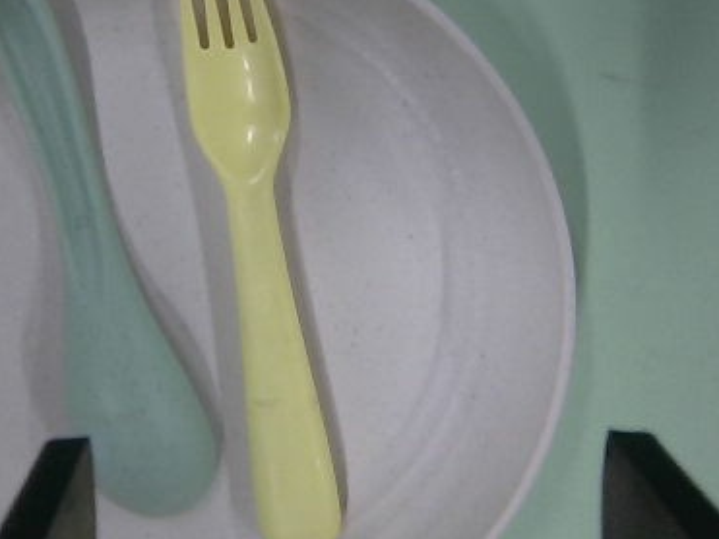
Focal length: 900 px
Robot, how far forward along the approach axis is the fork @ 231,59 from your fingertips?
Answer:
6.5 centimetres
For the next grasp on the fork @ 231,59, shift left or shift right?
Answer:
Left
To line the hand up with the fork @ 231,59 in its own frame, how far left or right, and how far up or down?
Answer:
2.4 centimetres left; 7.1 centimetres up
